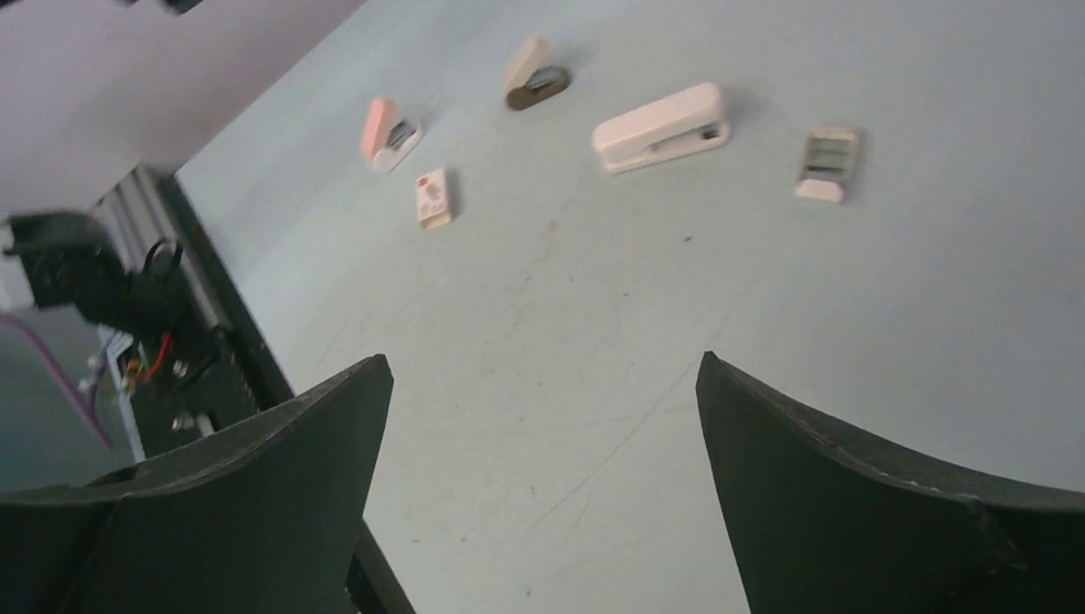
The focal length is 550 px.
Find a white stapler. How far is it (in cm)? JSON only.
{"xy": [389, 137], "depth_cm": 55.8}
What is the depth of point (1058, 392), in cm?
30.4
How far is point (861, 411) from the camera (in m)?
0.333
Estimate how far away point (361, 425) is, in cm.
12.5
